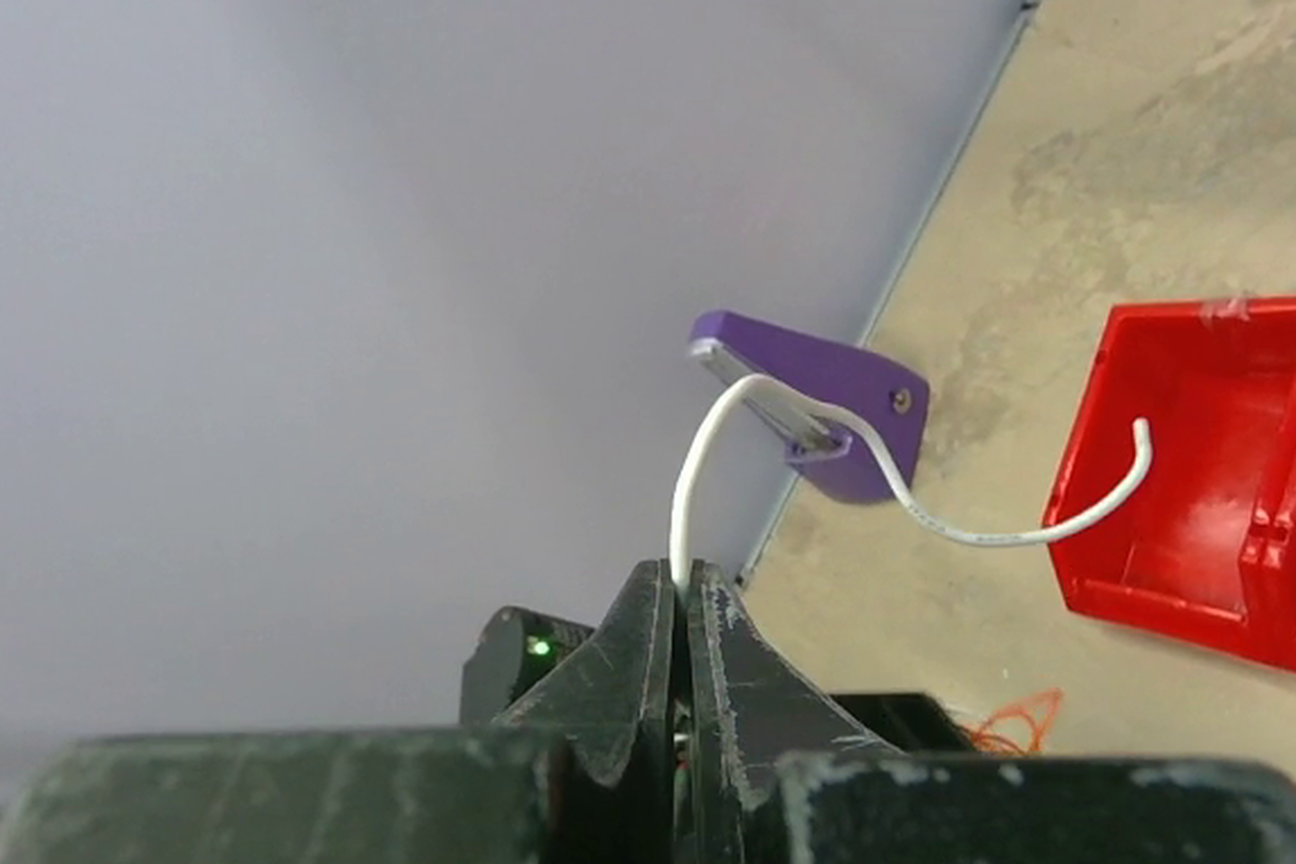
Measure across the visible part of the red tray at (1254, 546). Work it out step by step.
Real span ~ 17.8 cm
Edges: (1221, 315), (1221, 650)
Span in pixels = 650 - 315 = 335 px
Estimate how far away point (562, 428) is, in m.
0.776
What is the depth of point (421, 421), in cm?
72.1
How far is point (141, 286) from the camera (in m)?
0.608
